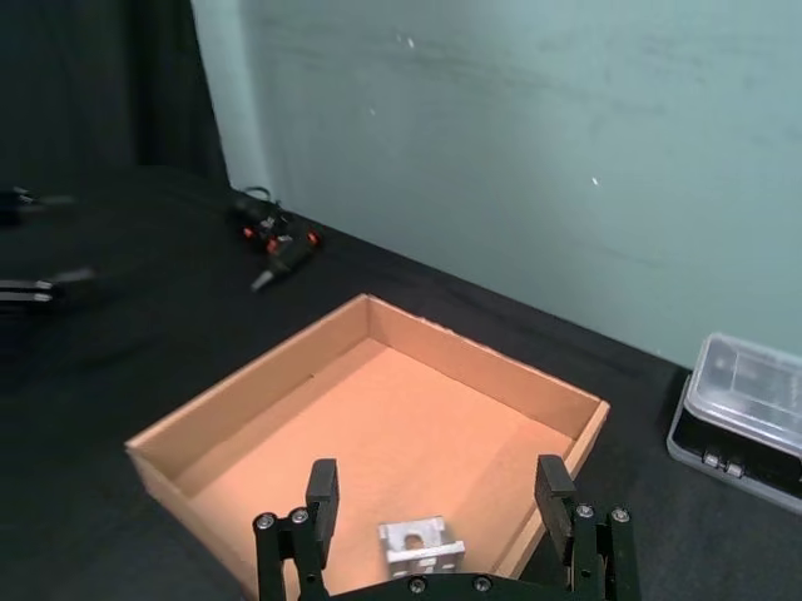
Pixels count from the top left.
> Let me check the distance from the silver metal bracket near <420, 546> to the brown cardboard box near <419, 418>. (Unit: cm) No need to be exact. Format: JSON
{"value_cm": 10}
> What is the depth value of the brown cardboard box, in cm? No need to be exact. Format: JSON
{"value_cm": 34}
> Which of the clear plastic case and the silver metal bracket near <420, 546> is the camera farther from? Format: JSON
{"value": "clear plastic case"}
